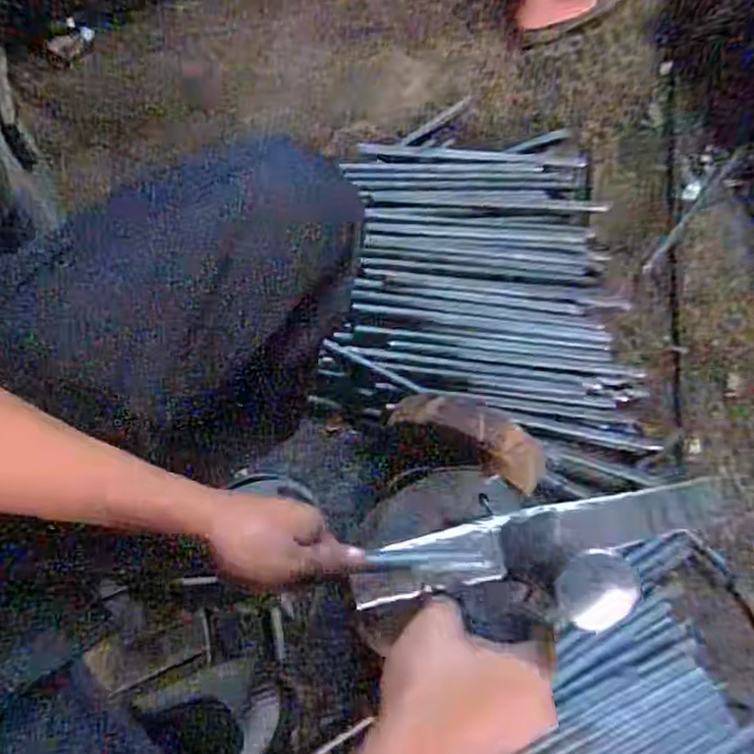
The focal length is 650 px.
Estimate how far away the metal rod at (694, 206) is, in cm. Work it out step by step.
Endpoints: (744, 146), (641, 274)
Physical span ≈ 24.1 cm
Span in the image = sqrt((744 - 641)^2 + (274 - 146)^2) = 164 px
Distance = focal length * physical span / span in the image = 650 * 24.1 / 164 = 95.5 cm
